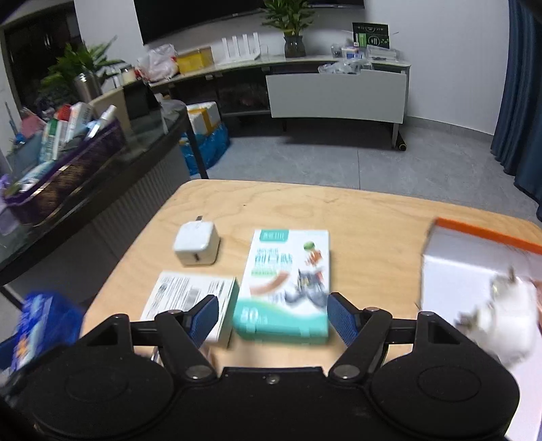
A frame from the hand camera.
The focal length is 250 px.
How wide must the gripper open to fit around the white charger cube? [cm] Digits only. 4.8
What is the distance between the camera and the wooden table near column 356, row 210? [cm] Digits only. 28.5
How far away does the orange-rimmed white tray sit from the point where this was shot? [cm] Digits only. 17.5
